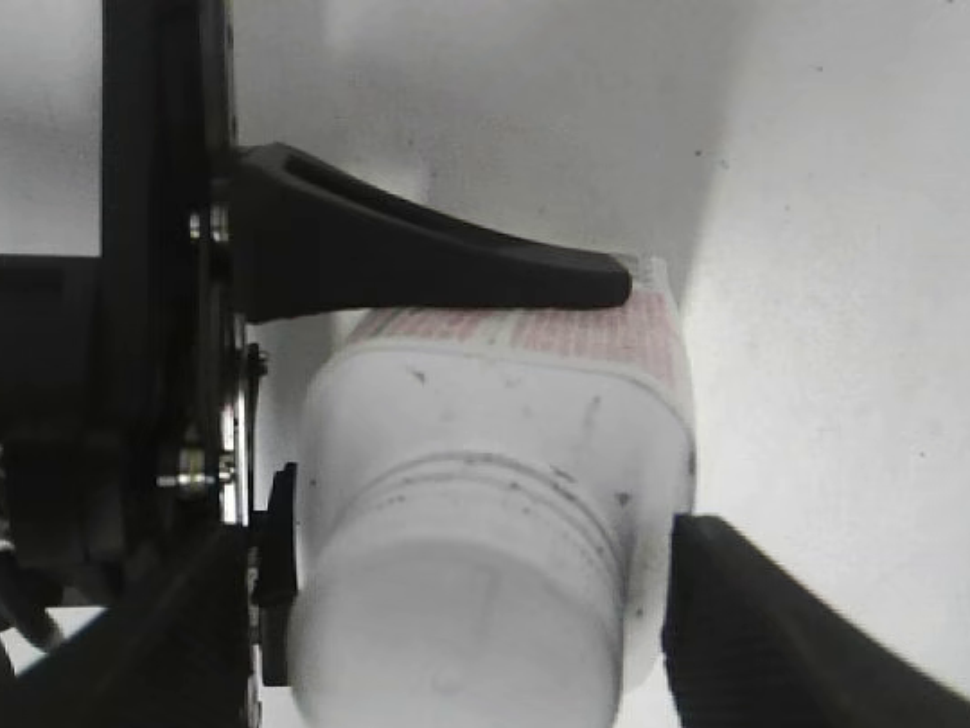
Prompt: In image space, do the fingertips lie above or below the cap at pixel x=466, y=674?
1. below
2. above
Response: 2. above

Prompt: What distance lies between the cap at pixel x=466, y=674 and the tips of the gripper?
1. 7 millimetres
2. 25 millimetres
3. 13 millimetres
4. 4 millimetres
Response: 2. 25 millimetres

